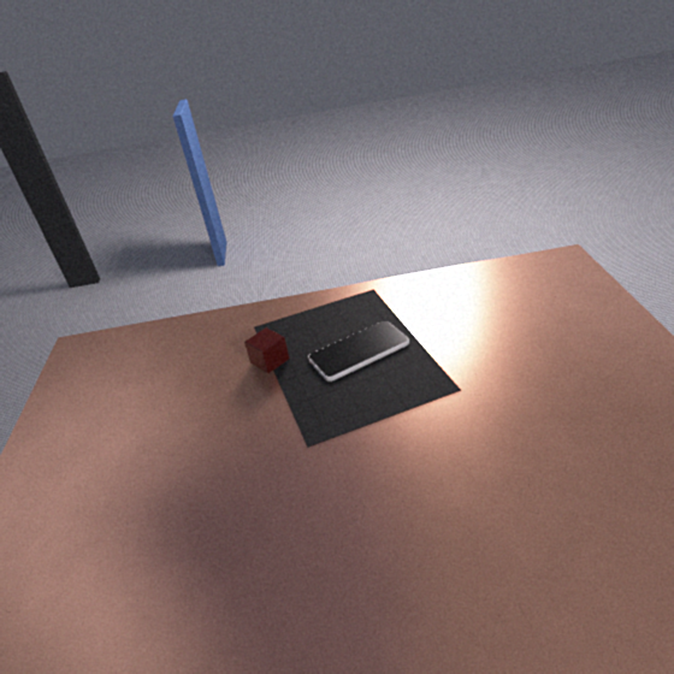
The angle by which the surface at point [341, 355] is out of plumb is 90°.
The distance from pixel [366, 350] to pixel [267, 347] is 15.5 cm.
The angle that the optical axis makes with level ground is 36°.
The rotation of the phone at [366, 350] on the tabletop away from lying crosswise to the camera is 29°.
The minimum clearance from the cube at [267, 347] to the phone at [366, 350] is 3.2 cm.
